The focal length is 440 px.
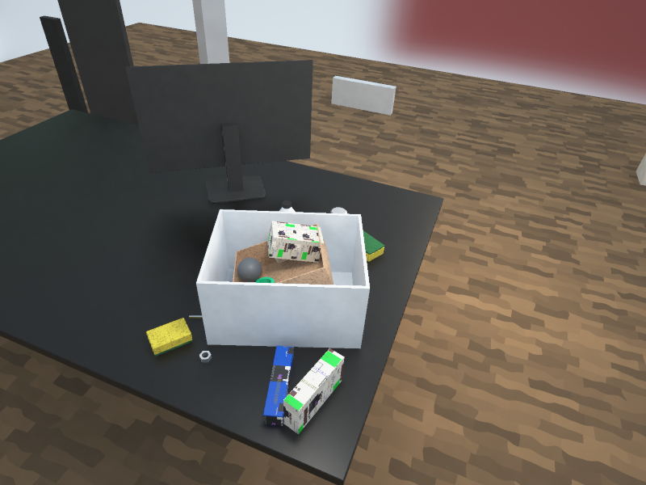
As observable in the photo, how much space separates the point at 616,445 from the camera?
163.2 centimetres

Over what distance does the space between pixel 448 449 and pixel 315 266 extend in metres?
0.917

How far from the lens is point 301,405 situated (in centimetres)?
92.0

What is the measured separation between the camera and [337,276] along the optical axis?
4.487 ft

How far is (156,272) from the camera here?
135.3 centimetres

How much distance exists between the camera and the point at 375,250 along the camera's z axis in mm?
1426

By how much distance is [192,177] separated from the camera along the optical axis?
5.902ft

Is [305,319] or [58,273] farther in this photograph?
[58,273]

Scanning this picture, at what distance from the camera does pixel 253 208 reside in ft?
5.400

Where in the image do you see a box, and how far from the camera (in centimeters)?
[294,242], 114.8 centimeters

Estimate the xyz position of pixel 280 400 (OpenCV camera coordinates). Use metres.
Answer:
(-0.095, 0.354, 0.989)

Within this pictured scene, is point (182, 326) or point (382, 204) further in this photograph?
point (382, 204)

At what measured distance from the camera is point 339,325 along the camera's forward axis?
1.102 meters

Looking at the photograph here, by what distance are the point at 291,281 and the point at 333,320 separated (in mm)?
143

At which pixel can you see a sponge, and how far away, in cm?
(169,336), 112.1 cm

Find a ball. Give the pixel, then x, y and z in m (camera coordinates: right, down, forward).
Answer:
(249,270), at (-0.191, 0.073, 1.152)

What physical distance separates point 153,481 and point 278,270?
33.98 inches

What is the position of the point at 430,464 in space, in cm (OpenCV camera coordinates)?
(37.8, 77.8, 154.8)

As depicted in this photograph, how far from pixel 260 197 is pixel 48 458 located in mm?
1162

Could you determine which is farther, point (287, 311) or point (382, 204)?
point (382, 204)
